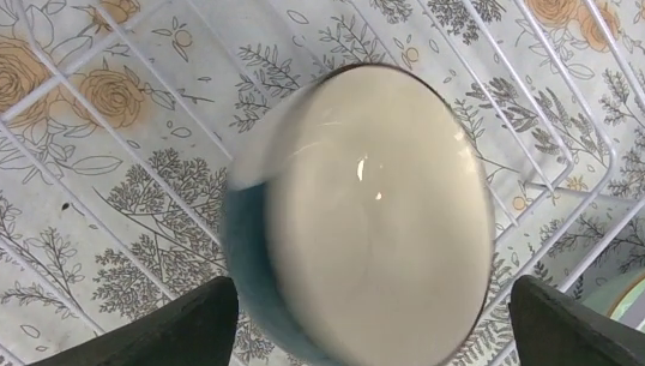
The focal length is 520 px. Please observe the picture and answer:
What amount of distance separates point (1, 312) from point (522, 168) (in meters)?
0.28

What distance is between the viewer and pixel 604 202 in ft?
1.04

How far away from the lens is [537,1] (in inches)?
11.98

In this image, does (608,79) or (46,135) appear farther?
(608,79)

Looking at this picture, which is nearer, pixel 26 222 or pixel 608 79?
pixel 26 222

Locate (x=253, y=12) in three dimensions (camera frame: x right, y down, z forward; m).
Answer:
(-0.033, -0.083, 0.265)

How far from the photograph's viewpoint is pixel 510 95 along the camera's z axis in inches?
11.79

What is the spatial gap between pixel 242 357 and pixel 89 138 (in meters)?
0.13

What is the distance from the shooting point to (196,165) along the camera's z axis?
0.26 m

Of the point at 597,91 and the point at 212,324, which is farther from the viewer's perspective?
the point at 597,91

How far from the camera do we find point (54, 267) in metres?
0.24

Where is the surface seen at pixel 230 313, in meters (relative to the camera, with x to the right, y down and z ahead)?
(-0.025, 0.037, 0.146)

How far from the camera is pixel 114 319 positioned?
249 millimetres

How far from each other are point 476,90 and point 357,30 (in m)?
0.08

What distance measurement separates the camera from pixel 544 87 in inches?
12.01

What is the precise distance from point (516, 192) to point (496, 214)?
19 mm

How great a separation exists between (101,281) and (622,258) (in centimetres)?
30.8

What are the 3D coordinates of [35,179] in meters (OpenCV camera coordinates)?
(-0.126, -0.001, 0.242)

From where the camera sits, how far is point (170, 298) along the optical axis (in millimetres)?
255

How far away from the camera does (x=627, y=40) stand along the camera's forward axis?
320 mm

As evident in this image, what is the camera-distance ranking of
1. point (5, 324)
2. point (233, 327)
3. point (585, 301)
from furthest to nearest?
1. point (585, 301)
2. point (5, 324)
3. point (233, 327)

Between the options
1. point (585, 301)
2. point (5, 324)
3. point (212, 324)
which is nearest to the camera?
point (212, 324)

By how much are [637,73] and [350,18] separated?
19.5 centimetres
